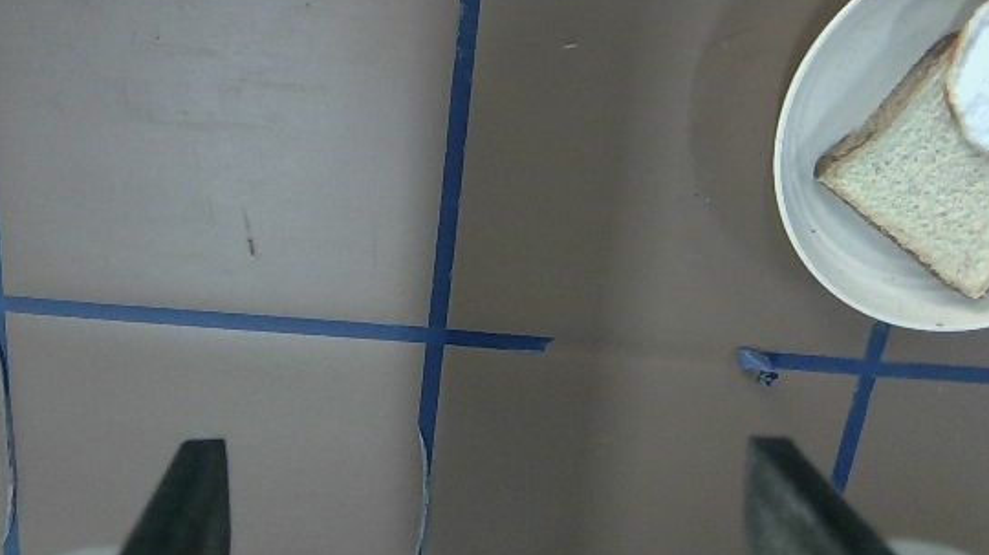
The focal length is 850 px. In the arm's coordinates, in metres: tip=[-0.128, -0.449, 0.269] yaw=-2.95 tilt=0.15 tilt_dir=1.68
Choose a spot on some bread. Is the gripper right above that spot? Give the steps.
Bread: at (907, 169)
Where the gripper would land: (446, 126)
Error right in the picture ≈ 0.223 m
Error up in the picture ≈ -0.022 m
Picture right, in the arm's axes = (cos(yaw), sin(yaw)) = (cos(-2.95), sin(-2.95)) = (-0.982, -0.190)
Picture up, in the arm's axes = (-sin(yaw), cos(yaw)) = (0.190, -0.982)
Move = error right * picture right + error up * picture up = 0.223 * (-0.982, -0.190) + (-0.022) * (0.190, -0.982) = (-0.223, -0.021) m
Goal = tip + move = (-0.128, -0.449) + (-0.223, -0.021) = (-0.351, -0.470) m
Length of the move = sqrt((-0.223)^2 + (-0.021)^2) = 0.224 m
Lined up (within 0.02 m)? 0.224 >= 0.02, so no
